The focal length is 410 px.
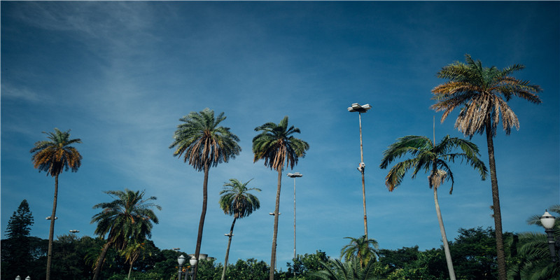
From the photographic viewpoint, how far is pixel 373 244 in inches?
1309

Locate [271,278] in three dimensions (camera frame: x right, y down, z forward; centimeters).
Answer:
(-85, 1354, 4000)

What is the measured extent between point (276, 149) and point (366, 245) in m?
17.1

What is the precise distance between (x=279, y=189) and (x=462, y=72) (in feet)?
84.7

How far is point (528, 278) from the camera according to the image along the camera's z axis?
79.7ft

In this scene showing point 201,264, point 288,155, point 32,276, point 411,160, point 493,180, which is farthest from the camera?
point 32,276

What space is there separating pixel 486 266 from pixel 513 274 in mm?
34730

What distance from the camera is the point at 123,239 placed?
51594mm

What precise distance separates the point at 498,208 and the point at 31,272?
3224 inches

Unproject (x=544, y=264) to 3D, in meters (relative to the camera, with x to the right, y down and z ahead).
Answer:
(15.22, 7.18, 23.59)

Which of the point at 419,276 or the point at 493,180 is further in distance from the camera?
the point at 419,276

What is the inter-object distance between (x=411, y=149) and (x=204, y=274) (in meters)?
37.1

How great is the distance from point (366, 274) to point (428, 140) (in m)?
10.5

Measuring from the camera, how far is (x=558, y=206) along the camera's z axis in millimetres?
26391

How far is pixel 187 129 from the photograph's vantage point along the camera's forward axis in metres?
46.2

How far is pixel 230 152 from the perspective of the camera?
155ft

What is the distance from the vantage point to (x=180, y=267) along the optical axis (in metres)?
26.9

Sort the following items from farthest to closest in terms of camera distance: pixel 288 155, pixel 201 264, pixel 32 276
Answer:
pixel 32 276 → pixel 201 264 → pixel 288 155

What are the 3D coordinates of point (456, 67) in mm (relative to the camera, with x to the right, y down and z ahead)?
(10364, -4248, 24078)

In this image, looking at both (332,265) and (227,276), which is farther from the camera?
(227,276)

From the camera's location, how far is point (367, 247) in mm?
33062

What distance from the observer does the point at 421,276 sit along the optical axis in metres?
53.6
